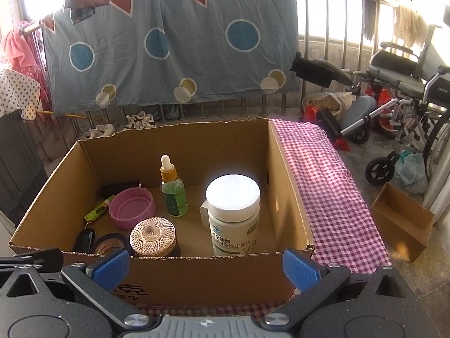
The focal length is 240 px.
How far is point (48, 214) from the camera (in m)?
0.262
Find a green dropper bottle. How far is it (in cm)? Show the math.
Position in the image: (173, 189)
Edges: (160, 189), (182, 182)
Apparent span = sqrt((182 - 160)^2 + (189 - 182)^2) = 23 px
Actual span: about 3.0 cm
Distance = focal length * actual span / apparent span = 240 * 3.0 / 23 = 31.3 cm
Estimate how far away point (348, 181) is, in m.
0.359
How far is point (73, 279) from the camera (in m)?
0.070
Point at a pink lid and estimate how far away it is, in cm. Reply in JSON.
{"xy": [132, 208], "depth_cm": 34.7}
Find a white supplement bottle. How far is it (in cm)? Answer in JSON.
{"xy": [233, 217], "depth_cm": 20.8}
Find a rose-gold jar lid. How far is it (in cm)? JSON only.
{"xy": [152, 236], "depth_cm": 26.5}
